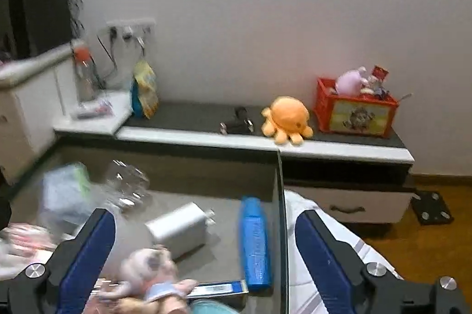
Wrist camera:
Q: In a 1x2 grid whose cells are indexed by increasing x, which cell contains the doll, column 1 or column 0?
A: column 0
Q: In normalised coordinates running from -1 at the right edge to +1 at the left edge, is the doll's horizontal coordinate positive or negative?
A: positive
